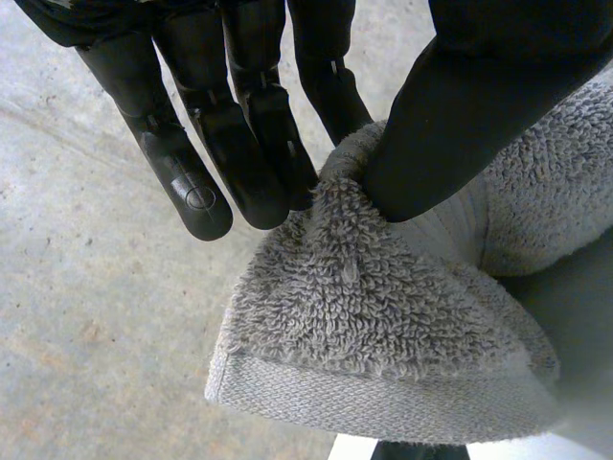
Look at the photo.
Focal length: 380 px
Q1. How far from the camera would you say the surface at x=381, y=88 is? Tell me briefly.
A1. Relative to the camera, the surface at x=381, y=88 sits at a depth of 76.9 cm.

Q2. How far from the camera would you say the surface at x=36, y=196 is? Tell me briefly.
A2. Relative to the camera, the surface at x=36, y=196 sits at a depth of 60.0 cm.

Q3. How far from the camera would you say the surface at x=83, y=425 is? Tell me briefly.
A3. Relative to the camera, the surface at x=83, y=425 sits at a depth of 53.3 cm.

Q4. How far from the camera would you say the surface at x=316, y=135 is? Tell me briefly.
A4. Relative to the camera, the surface at x=316, y=135 sits at a depth of 71.6 cm.

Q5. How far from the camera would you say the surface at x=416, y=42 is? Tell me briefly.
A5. Relative to the camera, the surface at x=416, y=42 sits at a depth of 81.6 cm.

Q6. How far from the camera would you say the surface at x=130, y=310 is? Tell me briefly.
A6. Relative to the camera, the surface at x=130, y=310 sits at a depth of 58.2 cm.

